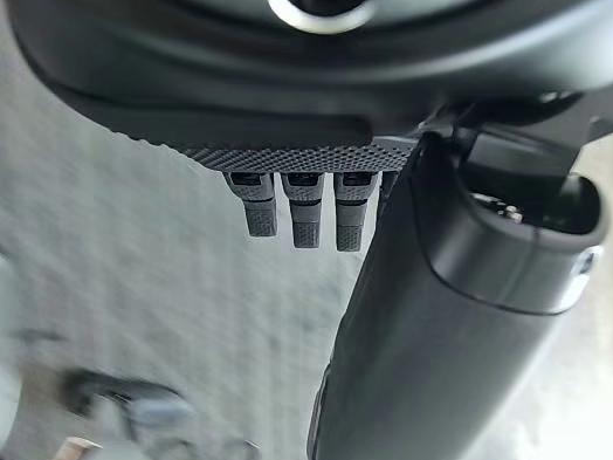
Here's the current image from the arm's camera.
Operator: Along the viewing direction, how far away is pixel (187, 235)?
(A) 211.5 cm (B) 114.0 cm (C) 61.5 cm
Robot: C
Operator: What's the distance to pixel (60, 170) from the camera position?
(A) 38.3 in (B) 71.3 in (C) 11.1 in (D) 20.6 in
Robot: D
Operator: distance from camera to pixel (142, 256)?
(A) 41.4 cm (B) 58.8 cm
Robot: B
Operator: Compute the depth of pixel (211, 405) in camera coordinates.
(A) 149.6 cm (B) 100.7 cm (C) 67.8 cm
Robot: C
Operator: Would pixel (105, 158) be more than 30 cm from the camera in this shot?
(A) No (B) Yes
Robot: B
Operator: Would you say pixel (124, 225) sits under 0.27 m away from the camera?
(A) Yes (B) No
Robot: B
